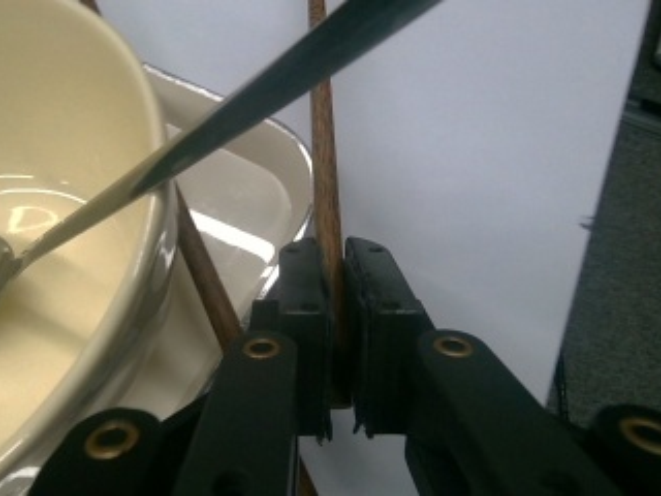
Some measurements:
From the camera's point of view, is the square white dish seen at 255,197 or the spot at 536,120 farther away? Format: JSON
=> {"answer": "spot at 536,120"}
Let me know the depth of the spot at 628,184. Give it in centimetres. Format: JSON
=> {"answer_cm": 97.9}
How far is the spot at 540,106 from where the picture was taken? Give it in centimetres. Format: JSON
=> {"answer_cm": 18.0}
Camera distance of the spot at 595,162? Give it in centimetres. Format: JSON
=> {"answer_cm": 16.9}
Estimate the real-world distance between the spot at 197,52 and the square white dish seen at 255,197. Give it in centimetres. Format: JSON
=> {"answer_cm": 7.8}
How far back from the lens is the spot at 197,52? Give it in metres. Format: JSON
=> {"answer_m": 0.183}
